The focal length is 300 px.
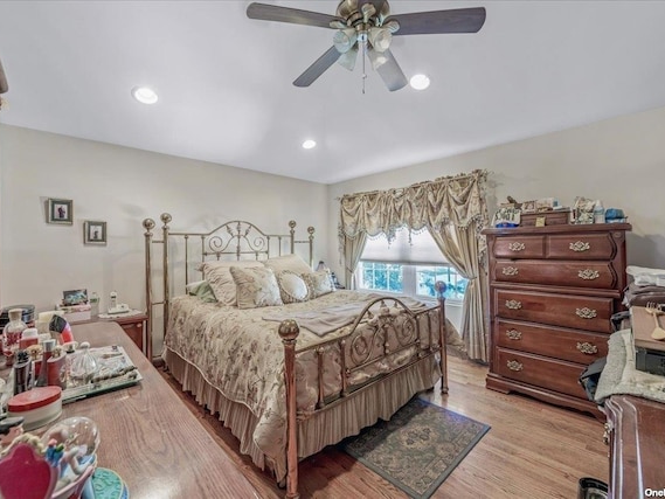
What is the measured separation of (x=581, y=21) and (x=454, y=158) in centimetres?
178

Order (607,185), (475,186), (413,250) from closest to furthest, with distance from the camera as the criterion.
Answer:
(607,185) < (475,186) < (413,250)

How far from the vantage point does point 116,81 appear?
7.48ft

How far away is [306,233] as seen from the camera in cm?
471

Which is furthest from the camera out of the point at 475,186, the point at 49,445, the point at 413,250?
the point at 413,250

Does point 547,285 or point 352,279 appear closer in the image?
point 547,285

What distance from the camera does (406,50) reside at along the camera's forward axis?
2.08 meters

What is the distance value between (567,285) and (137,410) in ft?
9.29

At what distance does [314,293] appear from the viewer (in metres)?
3.20

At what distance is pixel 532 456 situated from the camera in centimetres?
186

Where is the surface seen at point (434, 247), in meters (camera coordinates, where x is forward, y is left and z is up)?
(3.78, -1.31, 0.03)

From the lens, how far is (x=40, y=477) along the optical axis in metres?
0.41

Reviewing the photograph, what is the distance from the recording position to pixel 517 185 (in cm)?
306

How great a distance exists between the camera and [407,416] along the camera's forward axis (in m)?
2.30

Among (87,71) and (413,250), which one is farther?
(413,250)

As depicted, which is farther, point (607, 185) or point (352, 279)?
point (352, 279)

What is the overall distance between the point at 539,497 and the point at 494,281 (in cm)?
158

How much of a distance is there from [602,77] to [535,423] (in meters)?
2.57

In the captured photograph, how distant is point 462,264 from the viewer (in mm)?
3356

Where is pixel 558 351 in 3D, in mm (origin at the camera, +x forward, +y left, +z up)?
(2332, -1793, -806)

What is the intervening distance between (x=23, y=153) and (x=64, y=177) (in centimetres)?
31

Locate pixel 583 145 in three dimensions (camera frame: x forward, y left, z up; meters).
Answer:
(2.68, -2.30, 0.95)

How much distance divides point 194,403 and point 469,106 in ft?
11.5
